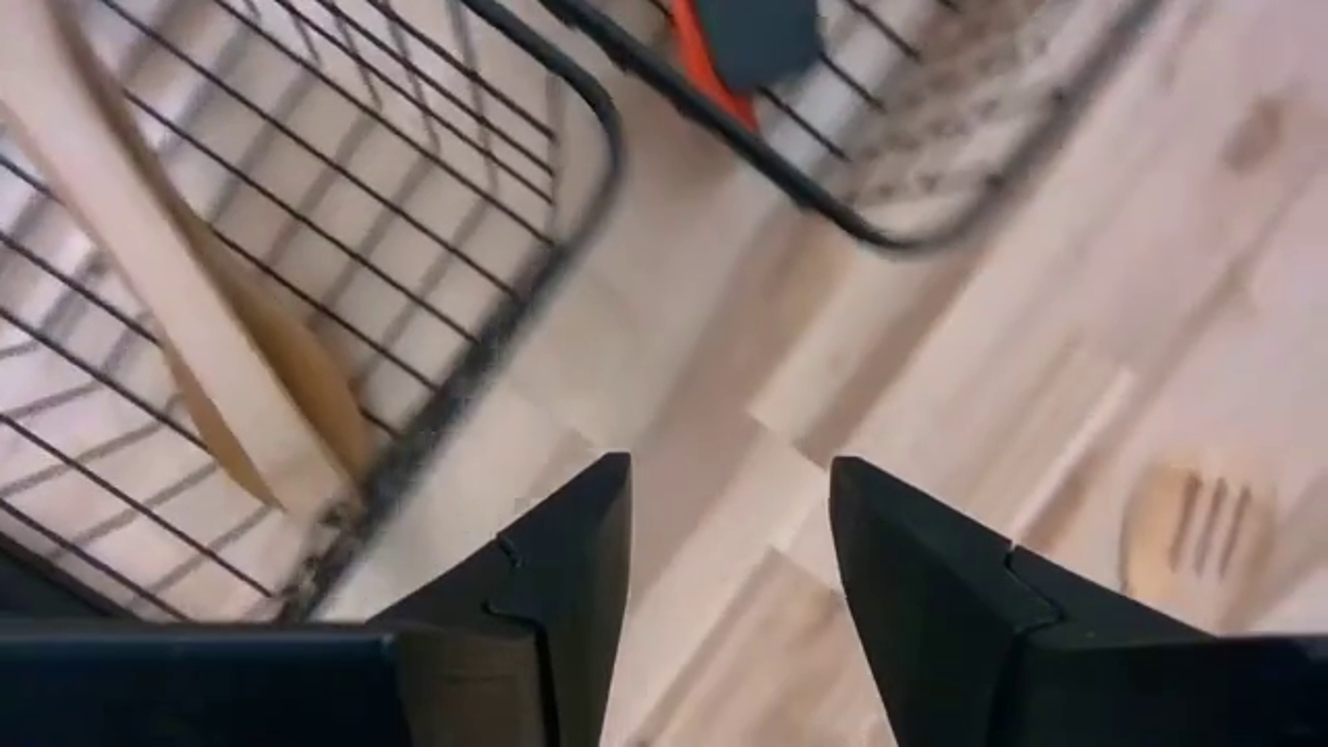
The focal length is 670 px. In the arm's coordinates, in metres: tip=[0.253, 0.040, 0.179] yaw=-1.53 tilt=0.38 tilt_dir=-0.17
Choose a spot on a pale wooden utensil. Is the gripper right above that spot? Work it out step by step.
Pale wooden utensil: at (1196, 532)
Spot straight below the gripper: (659, 433)
Error right in the picture: about 0.236 m
Error up in the picture: about -0.046 m
Picture right, in the arm's axes = (cos(yaw), sin(yaw)) = (cos(-1.53), sin(-1.53)) = (0.041, -0.999)
Picture up, in the arm's axes = (-sin(yaw), cos(yaw)) = (0.999, 0.041)
Move = error right * picture right + error up * picture up = 0.236 * (0.041, -0.999) + (-0.046) * (0.999, 0.041) = (-0.036, -0.238) m
Target = tip + move = (0.253, 0.040) + (-0.036, -0.238) = (0.217, -0.198) m
Length of the move = sqrt((-0.036)^2 + (-0.238)^2) = 0.241 m
Lined up (within 0.02 m)? 0.241 >= 0.02, so no
